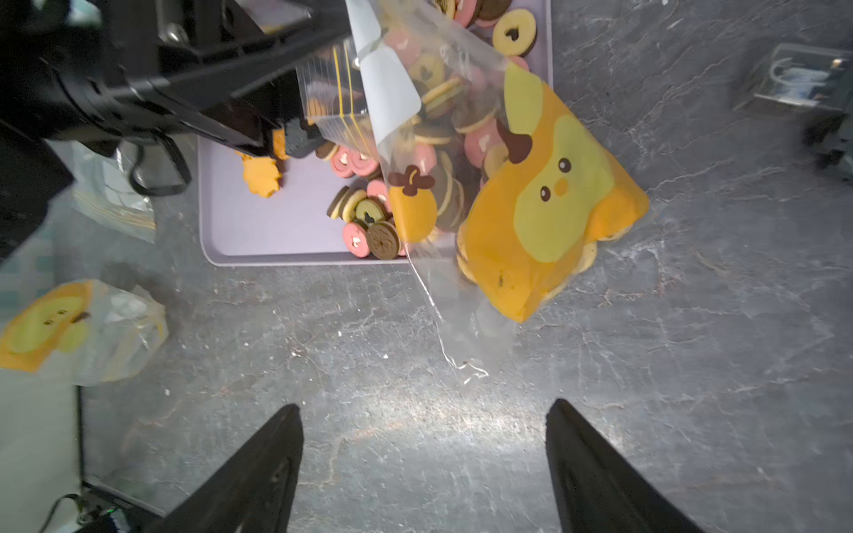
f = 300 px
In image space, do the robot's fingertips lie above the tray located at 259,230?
no
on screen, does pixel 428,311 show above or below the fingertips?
above
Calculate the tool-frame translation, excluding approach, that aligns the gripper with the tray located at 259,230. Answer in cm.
18.0 centimetres left, 3.4 centimetres down
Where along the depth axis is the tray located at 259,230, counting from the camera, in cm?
33.1 centimetres
